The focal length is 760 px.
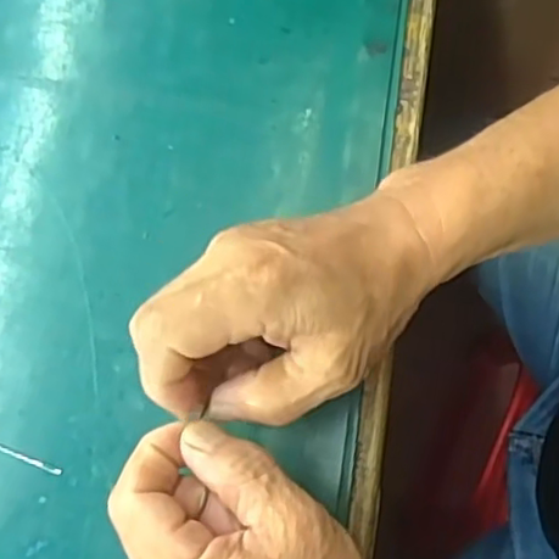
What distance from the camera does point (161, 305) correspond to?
0.287 meters

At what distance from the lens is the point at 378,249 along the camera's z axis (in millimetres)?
307

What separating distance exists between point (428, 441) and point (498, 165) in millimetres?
727

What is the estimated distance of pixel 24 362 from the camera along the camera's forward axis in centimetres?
38.5

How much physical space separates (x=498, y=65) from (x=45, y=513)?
689 mm

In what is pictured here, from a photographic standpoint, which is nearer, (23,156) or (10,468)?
(10,468)

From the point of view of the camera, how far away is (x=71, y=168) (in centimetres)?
40.4

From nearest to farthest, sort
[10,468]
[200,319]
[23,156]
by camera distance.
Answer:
[200,319] → [10,468] → [23,156]

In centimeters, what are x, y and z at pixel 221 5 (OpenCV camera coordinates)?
(-3.2, -15.3, 41.8)

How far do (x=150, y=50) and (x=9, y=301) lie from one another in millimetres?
153

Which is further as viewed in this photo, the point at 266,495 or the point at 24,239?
the point at 24,239

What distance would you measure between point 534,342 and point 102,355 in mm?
353

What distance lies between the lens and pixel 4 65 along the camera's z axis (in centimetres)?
42.7

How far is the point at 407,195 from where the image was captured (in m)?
0.325

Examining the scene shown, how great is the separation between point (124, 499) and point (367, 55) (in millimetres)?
250

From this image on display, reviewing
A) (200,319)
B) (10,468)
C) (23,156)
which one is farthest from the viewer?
(23,156)

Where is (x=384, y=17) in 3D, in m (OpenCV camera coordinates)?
(0.057, -0.141, 0.398)

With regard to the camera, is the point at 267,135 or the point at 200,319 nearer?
the point at 200,319

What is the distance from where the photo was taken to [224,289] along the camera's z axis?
0.931 feet

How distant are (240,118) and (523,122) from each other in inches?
5.90

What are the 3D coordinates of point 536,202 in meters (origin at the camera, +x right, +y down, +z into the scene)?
(0.111, -0.033, 0.318)

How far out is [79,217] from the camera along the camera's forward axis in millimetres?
395

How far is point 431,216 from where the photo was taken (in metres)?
0.313
